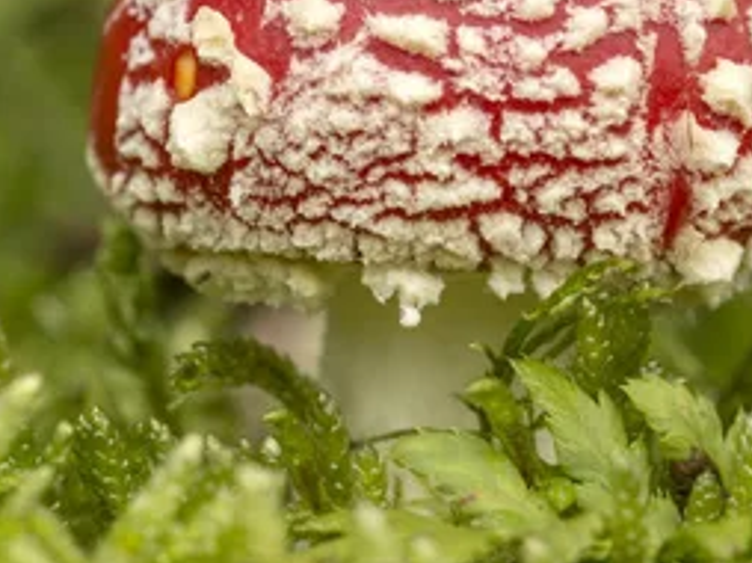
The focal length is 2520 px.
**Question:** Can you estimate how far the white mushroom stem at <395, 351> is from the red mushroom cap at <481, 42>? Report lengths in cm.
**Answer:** About 3.8 centimeters

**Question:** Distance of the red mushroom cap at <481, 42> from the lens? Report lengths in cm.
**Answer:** About 18.7 centimeters

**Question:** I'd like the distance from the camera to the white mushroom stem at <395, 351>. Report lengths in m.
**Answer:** About 0.216 meters

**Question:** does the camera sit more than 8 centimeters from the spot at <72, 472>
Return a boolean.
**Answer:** True

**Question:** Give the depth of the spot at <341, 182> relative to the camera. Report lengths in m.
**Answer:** About 0.189 meters

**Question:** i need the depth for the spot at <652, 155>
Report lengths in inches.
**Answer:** About 7.4 inches

